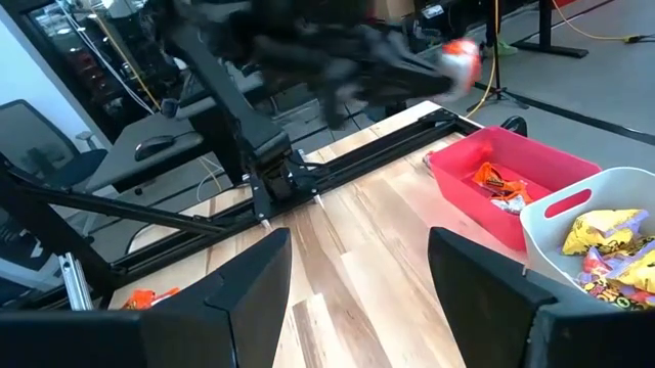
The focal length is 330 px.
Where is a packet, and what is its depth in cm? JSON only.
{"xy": [606, 228], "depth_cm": 33.8}
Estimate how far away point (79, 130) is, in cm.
288.6
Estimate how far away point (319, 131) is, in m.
2.970
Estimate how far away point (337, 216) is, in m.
0.572
